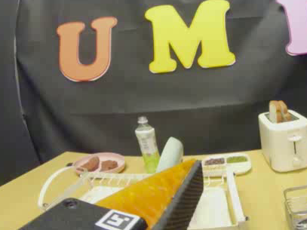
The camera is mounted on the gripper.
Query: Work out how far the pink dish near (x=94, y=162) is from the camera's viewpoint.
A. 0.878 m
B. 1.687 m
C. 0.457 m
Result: A
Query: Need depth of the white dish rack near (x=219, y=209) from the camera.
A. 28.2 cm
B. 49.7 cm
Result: B
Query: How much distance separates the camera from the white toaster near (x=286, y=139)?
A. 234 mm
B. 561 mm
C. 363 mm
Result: B
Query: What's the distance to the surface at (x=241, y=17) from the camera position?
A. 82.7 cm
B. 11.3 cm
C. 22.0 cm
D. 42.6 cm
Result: A
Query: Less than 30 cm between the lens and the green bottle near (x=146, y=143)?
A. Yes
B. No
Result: B
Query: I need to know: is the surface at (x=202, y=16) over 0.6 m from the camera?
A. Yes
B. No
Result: A
